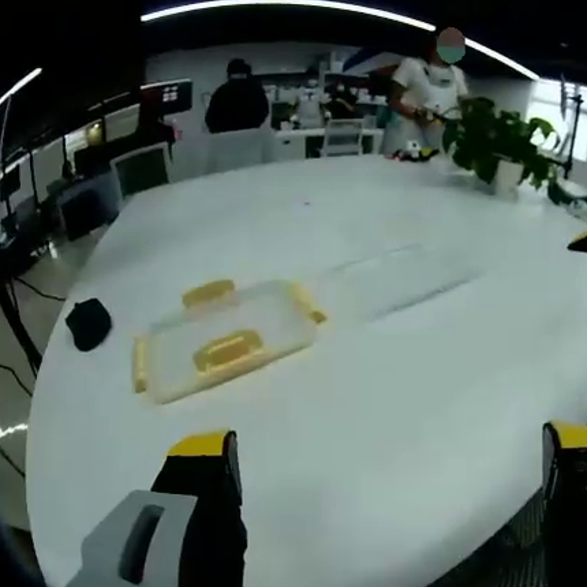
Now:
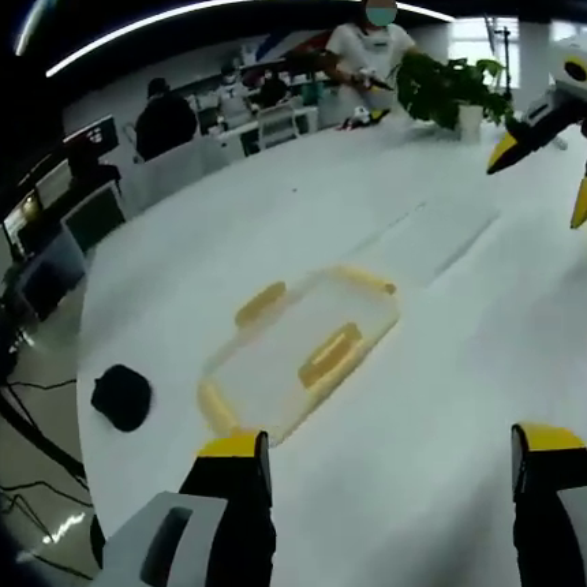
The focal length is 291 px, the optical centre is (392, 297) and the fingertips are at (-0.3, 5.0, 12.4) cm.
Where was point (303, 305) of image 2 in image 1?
[245, 306]
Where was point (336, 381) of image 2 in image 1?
[228, 376]
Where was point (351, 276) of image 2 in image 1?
[296, 294]
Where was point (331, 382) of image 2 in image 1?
[222, 375]
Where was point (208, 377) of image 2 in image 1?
[151, 335]
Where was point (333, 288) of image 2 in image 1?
[276, 300]
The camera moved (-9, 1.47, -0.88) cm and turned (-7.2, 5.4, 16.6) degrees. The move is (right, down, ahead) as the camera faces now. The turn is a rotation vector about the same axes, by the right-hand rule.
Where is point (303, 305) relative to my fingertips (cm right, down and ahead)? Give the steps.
Same point in image 1: (245, 306)
Lens distortion: too large to triangulate
Depth ≈ 28.0 cm
Right of the camera ≈ -8.8 cm
Down from the camera ≈ 0.8 cm
Offset = (right, down, depth) - fingertips = (-8.8, 0.8, 28.0) - (-0.3, 5.0, 12.4) = (-8.5, -4.2, 15.6) cm
Between the fingers? no
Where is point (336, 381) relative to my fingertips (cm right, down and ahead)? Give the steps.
Same point in image 1: (228, 376)
Lens distortion: too large to triangulate
Depth ≈ 20.5 cm
Right of the camera ≈ -4.1 cm
Down from the camera ≈ 6.2 cm
Offset = (right, down, depth) - fingertips = (-4.1, 6.2, 20.5) - (-0.3, 5.0, 12.4) = (-3.8, 1.2, 8.1) cm
Between the fingers? no
